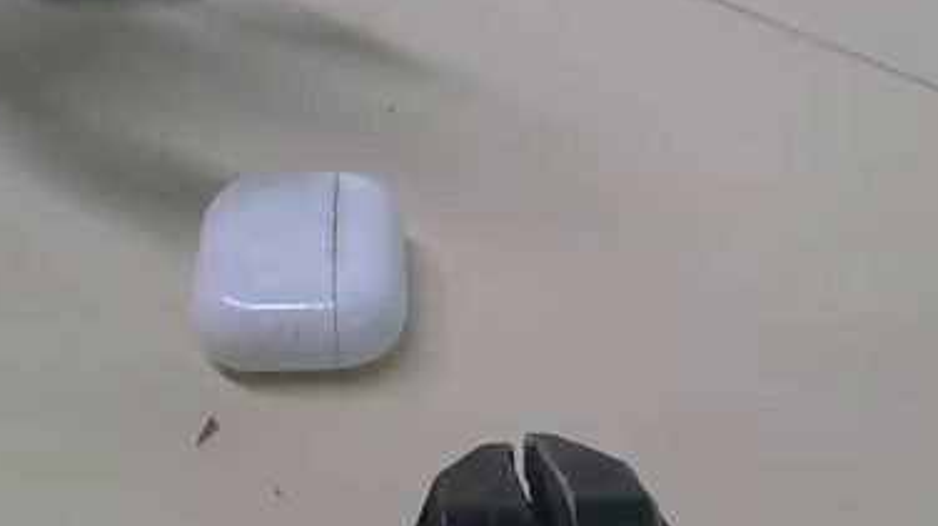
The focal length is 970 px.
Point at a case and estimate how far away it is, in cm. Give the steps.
Position in the image: (303, 272)
Edges: (193, 272), (407, 272)
Size in pixels = 407 − 193 = 214 px
True size ≈ 4.3 cm
Depth = focal length × true size ÷ size in pixels = 970 × 4.3 ÷ 214 = 19.5 cm
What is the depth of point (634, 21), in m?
0.28
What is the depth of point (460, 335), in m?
0.21
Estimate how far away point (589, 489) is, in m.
0.08
